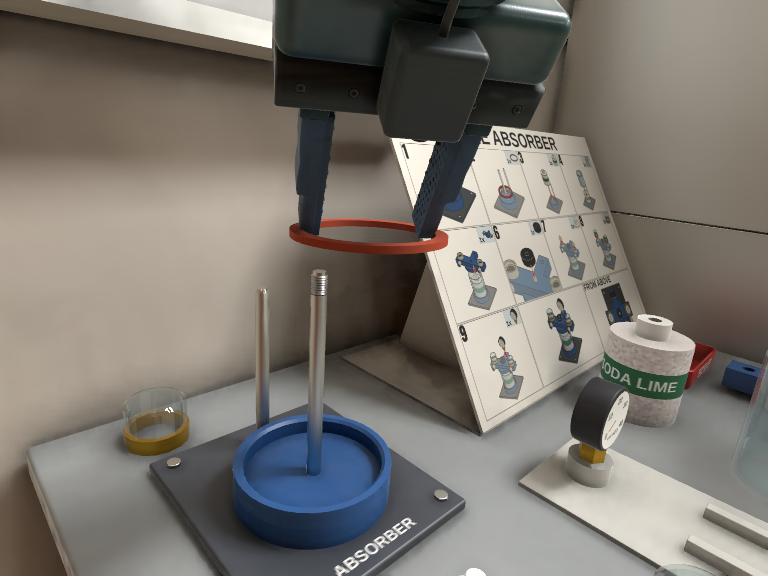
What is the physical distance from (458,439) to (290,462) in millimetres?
150

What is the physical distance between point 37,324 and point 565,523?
40.2cm

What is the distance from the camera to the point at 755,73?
0.596 m

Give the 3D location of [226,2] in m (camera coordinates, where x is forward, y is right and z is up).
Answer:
(0.380, -0.124, 0.225)

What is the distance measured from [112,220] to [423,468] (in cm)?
30.7

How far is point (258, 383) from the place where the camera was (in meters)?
0.356

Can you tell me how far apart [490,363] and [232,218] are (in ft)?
0.891

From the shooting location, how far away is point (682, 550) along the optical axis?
30.6 centimetres

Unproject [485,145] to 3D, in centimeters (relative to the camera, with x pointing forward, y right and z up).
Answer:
(54.0, 11.3, 15.9)

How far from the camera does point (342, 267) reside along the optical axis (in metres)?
0.550

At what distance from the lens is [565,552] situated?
303 millimetres

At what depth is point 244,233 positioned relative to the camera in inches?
17.88

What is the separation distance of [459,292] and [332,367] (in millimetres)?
171

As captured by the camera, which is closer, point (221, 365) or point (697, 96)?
point (221, 365)

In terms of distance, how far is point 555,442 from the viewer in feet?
1.371

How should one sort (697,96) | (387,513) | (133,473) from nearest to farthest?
(387,513) < (133,473) < (697,96)

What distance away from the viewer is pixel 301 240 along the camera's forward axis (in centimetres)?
24.8

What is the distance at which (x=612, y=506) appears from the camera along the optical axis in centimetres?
34.0

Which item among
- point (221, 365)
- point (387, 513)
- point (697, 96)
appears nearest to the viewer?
point (387, 513)

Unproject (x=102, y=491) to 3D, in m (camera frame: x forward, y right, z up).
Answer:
(0.326, -0.190, -0.137)

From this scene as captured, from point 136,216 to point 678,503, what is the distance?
462 millimetres

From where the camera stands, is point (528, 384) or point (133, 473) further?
point (528, 384)

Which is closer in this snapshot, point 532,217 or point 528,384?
point 528,384
